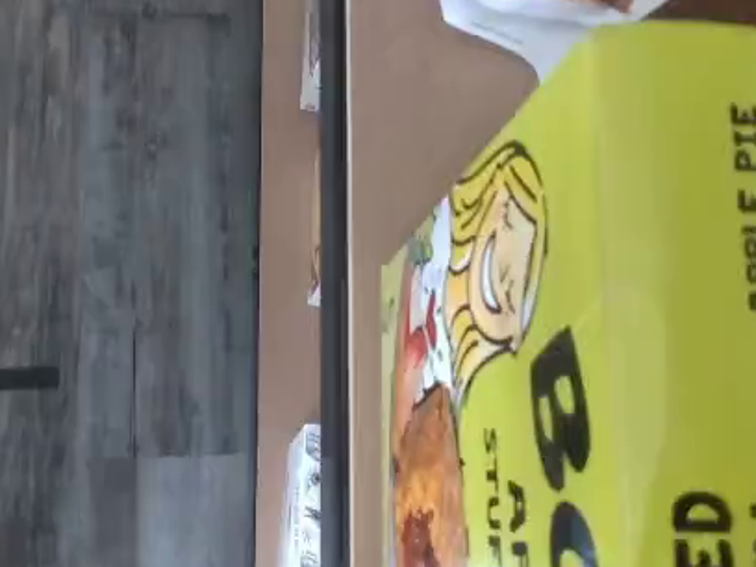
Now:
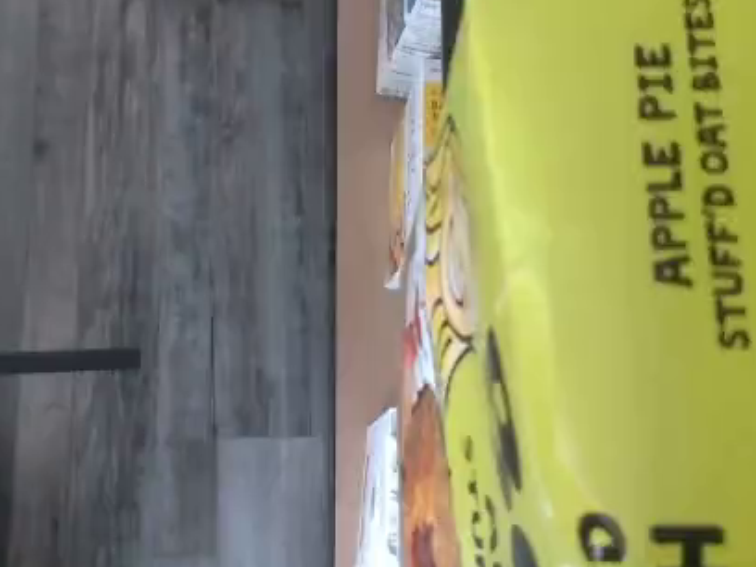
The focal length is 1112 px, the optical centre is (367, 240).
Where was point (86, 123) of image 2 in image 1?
[6, 138]
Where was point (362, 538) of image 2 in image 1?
[280, 557]
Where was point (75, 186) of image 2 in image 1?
out of view
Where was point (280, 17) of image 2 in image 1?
[206, 33]
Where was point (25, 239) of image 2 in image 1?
out of view
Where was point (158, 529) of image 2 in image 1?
[76, 551]
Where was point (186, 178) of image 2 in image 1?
[109, 195]
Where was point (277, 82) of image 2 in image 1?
[202, 98]
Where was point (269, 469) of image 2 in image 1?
[191, 489]
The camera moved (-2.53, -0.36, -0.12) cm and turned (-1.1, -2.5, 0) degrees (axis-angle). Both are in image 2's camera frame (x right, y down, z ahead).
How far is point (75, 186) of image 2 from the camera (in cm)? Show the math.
In image 1: out of view, so can't triangulate
Depth ≈ 103.9 cm
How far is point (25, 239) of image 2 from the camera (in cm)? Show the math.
In image 1: out of view, so can't triangulate
Depth ≈ 102.2 cm
